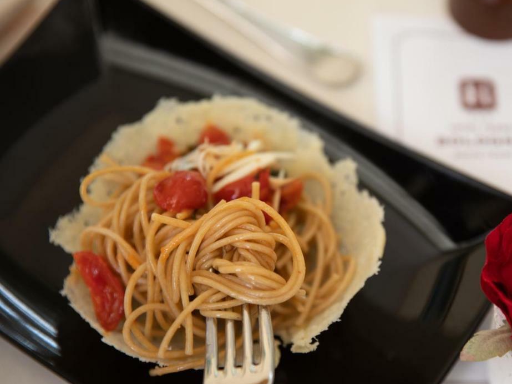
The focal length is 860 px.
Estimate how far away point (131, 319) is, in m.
0.32
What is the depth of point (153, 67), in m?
0.38
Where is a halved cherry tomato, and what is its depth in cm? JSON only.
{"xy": [102, 288], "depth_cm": 33.0}
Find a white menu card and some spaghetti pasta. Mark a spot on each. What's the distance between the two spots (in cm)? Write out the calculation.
White menu card: at (483, 121), depth ~ 41.9 cm
Spaghetti pasta: at (213, 249), depth ~ 32.1 cm
Gap in the image plane ~ 12.9 cm
Depth gap = 41.9 - 32.1 = 9.8 cm
Straight-line distance = sqrt(gap in the image plane**2 + depth gap**2) = sqrt(12.9**2 + 9.8**2) = 16.2 cm
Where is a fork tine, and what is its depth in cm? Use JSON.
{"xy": [247, 336], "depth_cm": 30.7}
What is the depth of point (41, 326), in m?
0.32
